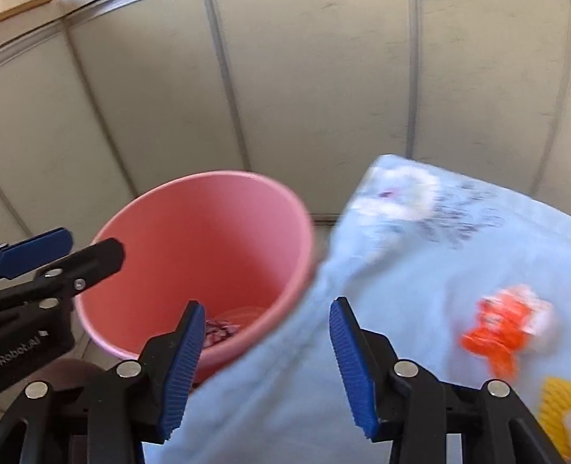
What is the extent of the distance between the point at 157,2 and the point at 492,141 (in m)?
0.81

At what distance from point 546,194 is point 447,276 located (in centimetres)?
79.0

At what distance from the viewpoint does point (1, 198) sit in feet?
1.48

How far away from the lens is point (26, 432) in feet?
0.15

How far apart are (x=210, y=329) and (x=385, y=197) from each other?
28.8 centimetres

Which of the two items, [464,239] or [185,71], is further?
[185,71]

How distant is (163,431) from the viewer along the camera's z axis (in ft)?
0.20

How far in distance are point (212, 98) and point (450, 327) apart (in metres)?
0.66

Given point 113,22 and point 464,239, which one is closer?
point 464,239

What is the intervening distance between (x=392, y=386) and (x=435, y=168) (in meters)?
0.28

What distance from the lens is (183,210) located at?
14.43 inches

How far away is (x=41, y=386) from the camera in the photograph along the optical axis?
6.0 cm

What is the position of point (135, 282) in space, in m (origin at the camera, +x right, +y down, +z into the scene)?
(-0.168, 0.059, 0.339)

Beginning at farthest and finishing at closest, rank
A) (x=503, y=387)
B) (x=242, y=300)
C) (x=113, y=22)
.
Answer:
(x=113, y=22)
(x=242, y=300)
(x=503, y=387)

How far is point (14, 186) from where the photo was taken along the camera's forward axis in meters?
0.48

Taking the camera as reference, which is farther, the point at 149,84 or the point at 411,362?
the point at 149,84

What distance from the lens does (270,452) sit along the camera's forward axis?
161 mm

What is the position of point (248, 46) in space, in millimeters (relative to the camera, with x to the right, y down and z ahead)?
(-71, -373, 578)

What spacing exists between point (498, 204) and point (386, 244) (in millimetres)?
126

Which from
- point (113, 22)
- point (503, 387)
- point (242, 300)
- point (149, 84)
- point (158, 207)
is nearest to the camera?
point (503, 387)

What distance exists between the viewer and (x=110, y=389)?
0.212 feet

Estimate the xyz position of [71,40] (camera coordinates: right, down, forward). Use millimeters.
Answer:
(-513, -465, 561)

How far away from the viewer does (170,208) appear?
358mm
